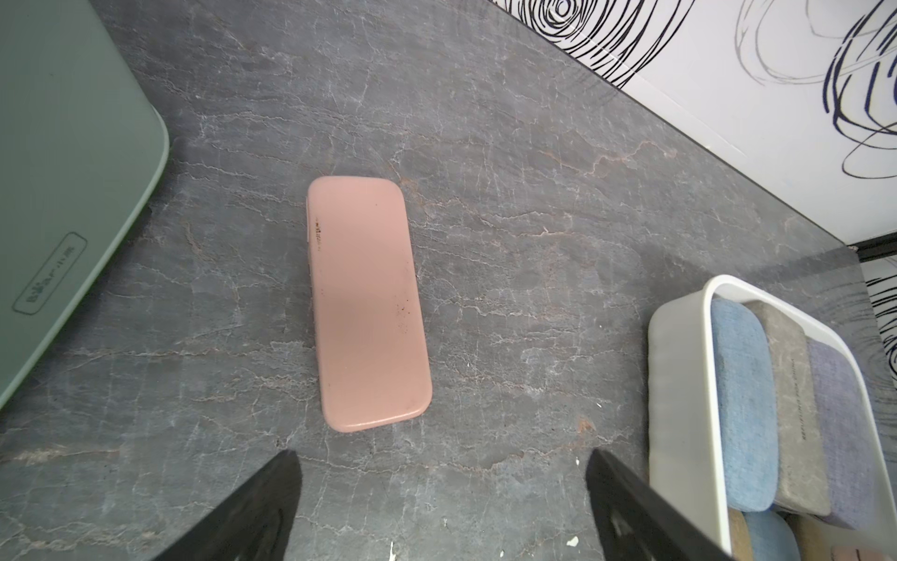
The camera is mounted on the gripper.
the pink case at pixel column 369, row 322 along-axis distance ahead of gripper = 11.1 cm
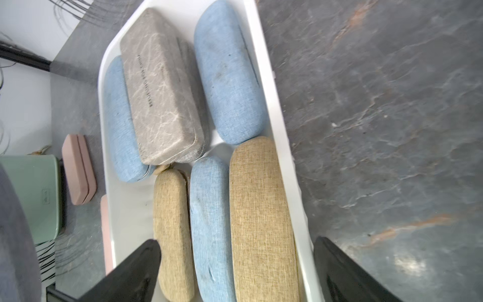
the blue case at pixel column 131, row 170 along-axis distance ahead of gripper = 10.6 cm
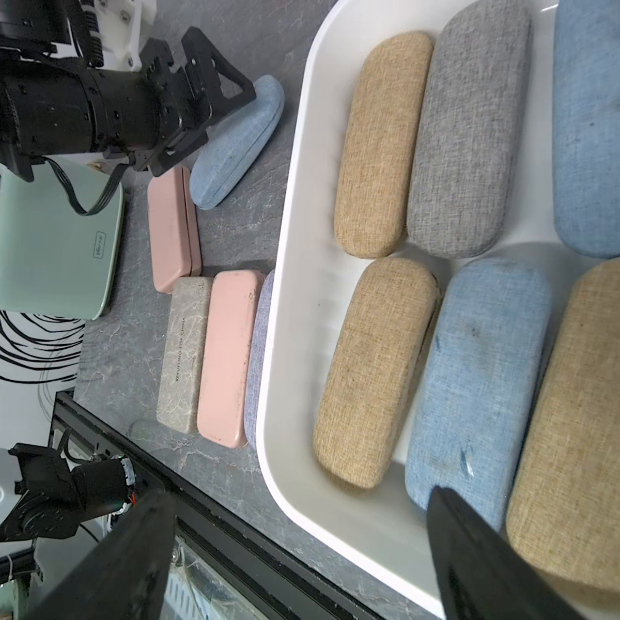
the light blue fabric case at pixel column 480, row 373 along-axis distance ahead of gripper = 10.0 cm
